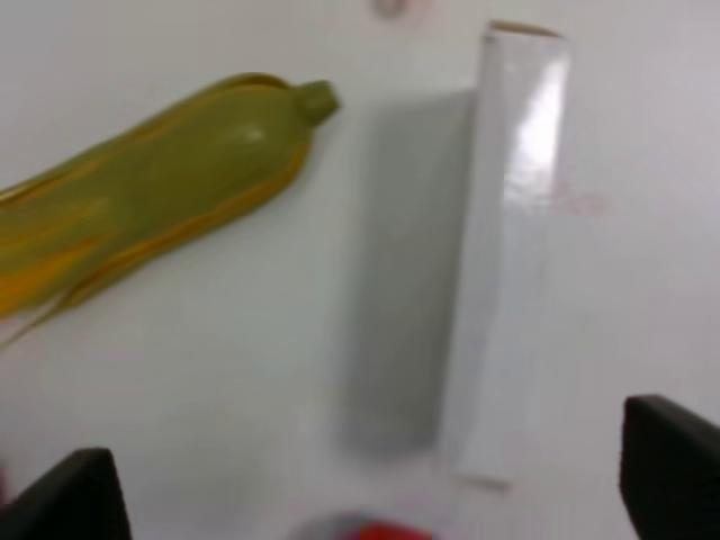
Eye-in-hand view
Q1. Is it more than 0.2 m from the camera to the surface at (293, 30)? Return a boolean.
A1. true

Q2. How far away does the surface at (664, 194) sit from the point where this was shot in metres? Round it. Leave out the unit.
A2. 0.28

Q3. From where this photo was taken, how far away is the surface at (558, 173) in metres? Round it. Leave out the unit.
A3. 0.29

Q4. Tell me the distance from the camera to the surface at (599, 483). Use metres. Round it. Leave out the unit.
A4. 0.29

